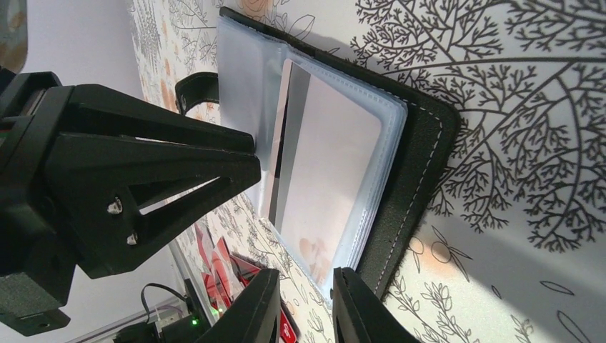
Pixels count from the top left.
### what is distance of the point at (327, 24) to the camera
Roughly 0.110 metres.

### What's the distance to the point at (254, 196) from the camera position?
Roughly 0.181 metres.

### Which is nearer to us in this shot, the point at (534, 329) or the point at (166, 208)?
The point at (534, 329).

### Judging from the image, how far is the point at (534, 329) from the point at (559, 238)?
Roughly 0.025 metres.

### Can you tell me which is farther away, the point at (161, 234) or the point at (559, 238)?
The point at (161, 234).

